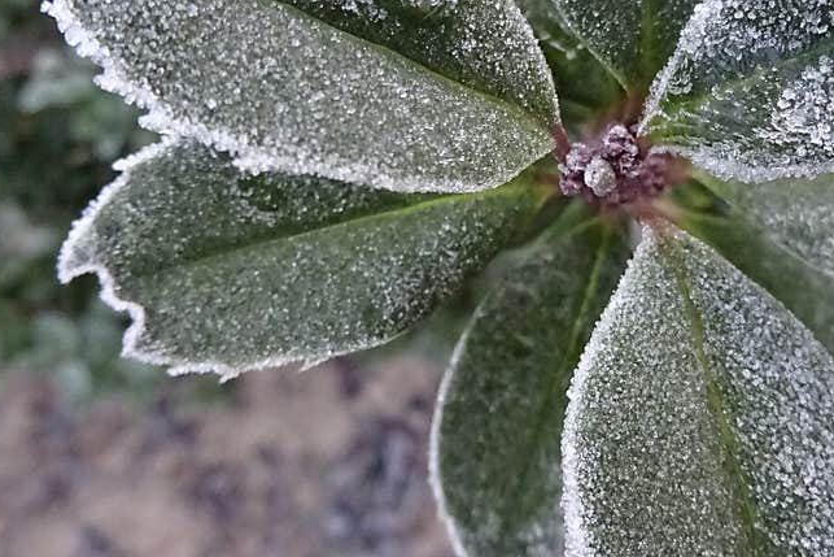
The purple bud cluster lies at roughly 0.146 meters from the camera.
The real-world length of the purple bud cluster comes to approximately 0.010 meters.
